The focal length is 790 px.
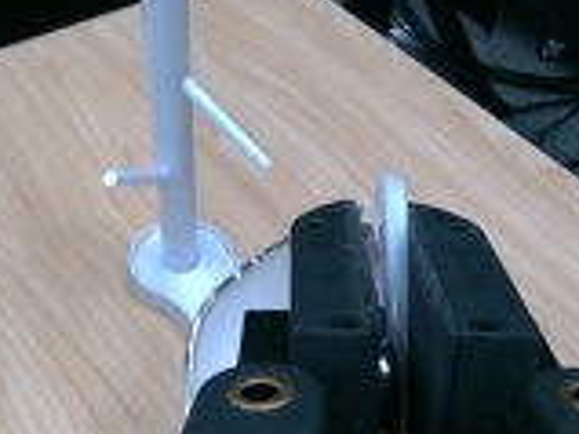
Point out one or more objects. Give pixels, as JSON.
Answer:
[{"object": "metal key ring", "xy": [391, 220]}]

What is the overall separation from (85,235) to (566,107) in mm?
1390

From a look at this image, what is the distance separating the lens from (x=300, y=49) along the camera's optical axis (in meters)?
0.62

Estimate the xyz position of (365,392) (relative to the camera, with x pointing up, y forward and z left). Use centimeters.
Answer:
(-1.8, 8.0, -0.8)

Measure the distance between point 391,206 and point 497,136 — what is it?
46.7 cm

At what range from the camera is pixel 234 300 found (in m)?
0.34

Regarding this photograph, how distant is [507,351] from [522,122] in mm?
1611

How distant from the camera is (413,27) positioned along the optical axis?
1741 millimetres

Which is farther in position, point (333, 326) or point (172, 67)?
point (172, 67)

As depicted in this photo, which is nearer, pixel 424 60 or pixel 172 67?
pixel 172 67

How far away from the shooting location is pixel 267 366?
7.6cm

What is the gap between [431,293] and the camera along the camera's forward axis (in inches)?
3.39

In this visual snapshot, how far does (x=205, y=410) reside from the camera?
0.07 metres

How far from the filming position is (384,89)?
0.59 metres

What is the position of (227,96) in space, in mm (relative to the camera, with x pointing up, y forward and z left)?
(86, 577, 44)

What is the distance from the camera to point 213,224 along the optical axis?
489 millimetres

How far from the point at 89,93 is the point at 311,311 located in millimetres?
521

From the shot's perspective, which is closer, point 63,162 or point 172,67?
point 172,67
